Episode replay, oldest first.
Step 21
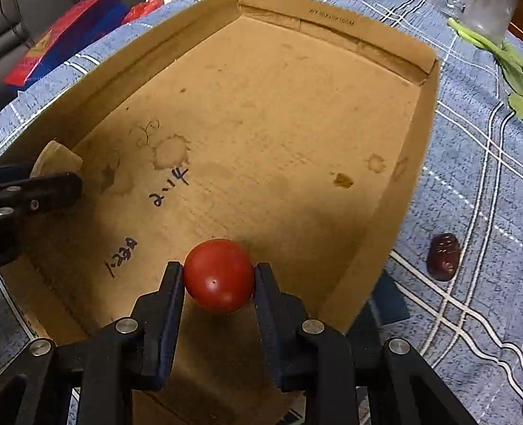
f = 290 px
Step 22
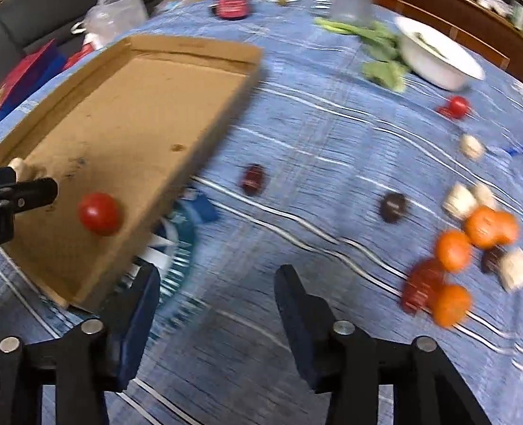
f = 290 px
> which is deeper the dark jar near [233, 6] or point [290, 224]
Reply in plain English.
The dark jar near [233, 6] is farther.
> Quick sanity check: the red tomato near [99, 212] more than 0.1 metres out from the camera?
Yes
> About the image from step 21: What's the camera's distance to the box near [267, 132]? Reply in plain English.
Its depth is about 0.179 metres.
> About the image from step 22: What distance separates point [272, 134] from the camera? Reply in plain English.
Depth: 0.267 metres.
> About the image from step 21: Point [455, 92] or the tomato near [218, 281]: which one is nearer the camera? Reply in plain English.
The tomato near [218, 281] sits closer.
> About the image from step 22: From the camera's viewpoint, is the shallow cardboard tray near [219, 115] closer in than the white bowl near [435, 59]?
Yes
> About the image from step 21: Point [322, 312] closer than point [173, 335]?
No
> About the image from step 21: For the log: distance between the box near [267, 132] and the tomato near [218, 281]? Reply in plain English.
My estimate is 0.106 metres.
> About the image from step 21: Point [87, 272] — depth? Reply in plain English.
I'd say 0.135 metres.
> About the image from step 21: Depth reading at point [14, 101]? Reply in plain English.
Around 0.187 metres.
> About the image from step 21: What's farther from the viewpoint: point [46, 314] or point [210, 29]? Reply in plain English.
Probably point [210, 29].
